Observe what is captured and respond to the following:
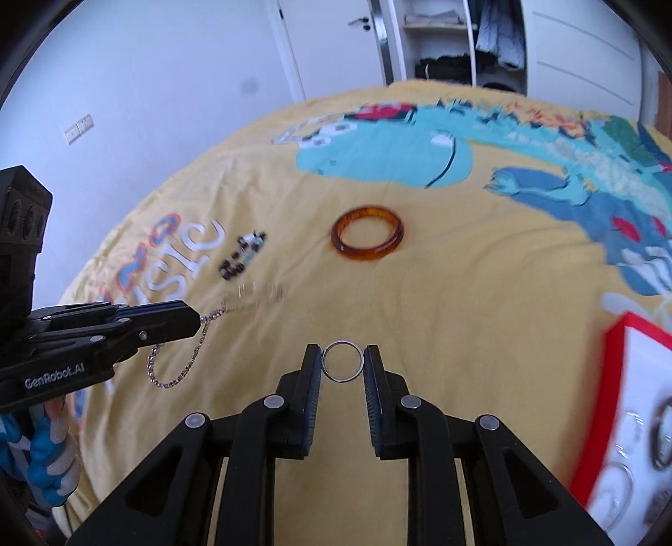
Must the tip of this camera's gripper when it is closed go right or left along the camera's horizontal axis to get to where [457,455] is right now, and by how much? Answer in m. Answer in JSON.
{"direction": "right", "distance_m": 0.034}

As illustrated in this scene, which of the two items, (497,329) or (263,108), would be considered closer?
(497,329)

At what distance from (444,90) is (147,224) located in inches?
38.54

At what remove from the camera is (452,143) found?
37.8 cm

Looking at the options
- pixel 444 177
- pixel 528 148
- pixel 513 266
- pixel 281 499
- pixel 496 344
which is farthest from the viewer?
pixel 528 148

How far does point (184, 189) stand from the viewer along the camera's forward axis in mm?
502

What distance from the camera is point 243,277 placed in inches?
10.74

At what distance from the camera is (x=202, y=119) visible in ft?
4.132

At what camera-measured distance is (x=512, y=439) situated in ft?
0.176

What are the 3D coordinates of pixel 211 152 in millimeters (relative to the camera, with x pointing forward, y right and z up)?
(702, -434, 449)

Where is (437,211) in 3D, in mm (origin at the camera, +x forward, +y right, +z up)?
(269, 107, 85)

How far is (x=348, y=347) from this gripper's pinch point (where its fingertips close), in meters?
0.069

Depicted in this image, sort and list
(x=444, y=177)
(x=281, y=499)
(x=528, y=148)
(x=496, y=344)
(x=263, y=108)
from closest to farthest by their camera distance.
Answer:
(x=281, y=499) → (x=496, y=344) → (x=444, y=177) → (x=528, y=148) → (x=263, y=108)

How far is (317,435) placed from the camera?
15.8cm

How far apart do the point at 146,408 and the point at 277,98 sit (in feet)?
7.684

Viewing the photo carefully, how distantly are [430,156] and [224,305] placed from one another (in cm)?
36.1

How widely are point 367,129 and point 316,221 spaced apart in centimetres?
32.8

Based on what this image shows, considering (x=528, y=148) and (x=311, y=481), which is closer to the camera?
(x=311, y=481)

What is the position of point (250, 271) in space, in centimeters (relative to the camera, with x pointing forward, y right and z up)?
(27.7, -10.1, 1.7)

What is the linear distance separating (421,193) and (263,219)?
209 mm

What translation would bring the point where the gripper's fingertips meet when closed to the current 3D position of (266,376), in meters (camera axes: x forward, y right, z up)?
(0.064, -0.061, -0.036)

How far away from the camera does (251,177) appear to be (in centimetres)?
42.4

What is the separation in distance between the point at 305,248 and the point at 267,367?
0.135 meters

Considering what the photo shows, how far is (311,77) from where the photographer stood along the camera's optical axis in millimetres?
1637

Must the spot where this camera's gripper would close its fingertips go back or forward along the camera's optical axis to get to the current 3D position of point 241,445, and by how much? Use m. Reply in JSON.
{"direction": "back", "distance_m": 0.073}

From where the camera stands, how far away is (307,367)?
9.7 cm

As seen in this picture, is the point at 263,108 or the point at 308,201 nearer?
the point at 308,201
